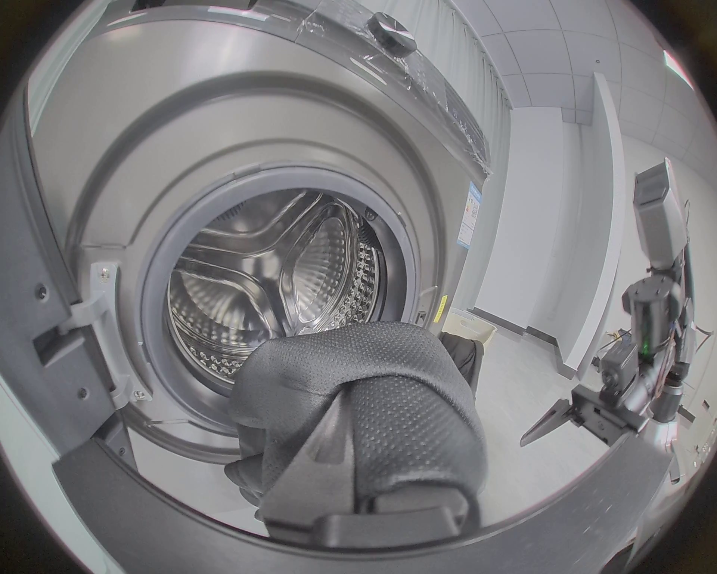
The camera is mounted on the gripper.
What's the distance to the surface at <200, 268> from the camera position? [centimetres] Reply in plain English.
Looking through the camera, the surface at <200, 268> is about 34 centimetres away.

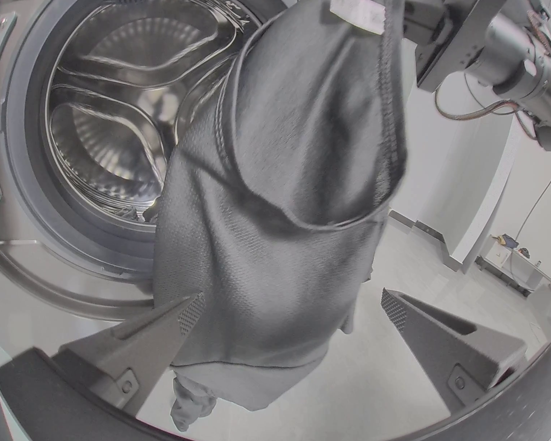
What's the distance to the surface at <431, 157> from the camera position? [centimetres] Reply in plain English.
Looking through the camera, the surface at <431, 157> is about 172 centimetres away.

